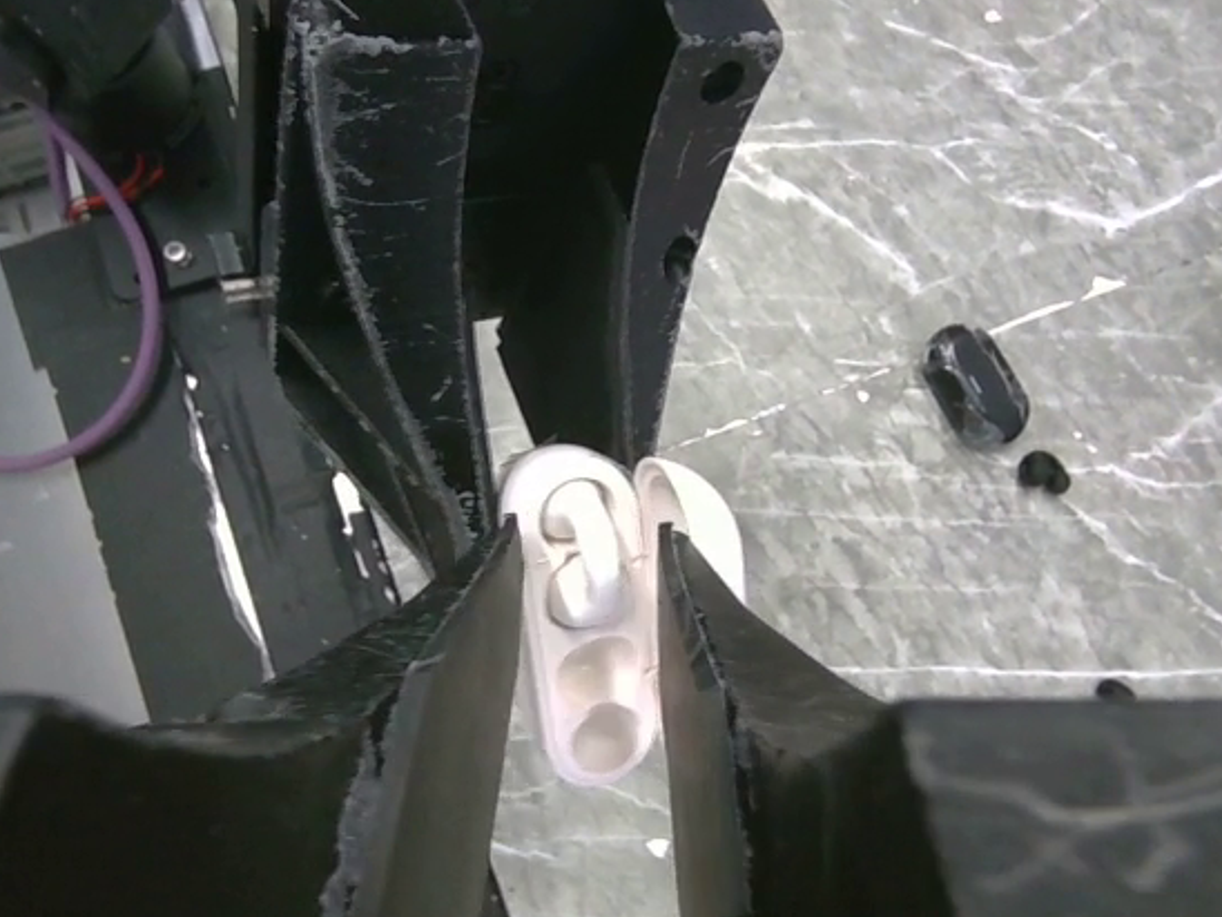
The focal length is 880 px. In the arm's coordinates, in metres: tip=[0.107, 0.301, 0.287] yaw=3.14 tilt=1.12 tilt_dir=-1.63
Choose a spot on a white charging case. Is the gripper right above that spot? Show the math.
White charging case: at (596, 681)
Going straight down, the gripper lands at: (582, 554)
Gap right in the image ≈ 0.003 m
Gap up in the image ≈ -0.022 m
Image right, in the arm's axes = (cos(yaw), sin(yaw)) = (cos(3.14), sin(3.14)) = (-1.000, 0.002)
Image up, in the arm's axes = (-sin(yaw), cos(yaw)) = (-0.002, -1.000)
Move = gap right * image right + gap up * image up = 0.003 * (-1.000, 0.002) + (-0.022) * (-0.002, -1.000) = (-0.003, 0.022) m
Goal = tip + move = (0.107, 0.301) + (-0.003, 0.022) = (0.104, 0.323) m
Distance to move = sqrt((-0.003)^2 + 0.022^2) = 0.022 m
Lined up (within 0.02 m)? 0.022 >= 0.02, so no
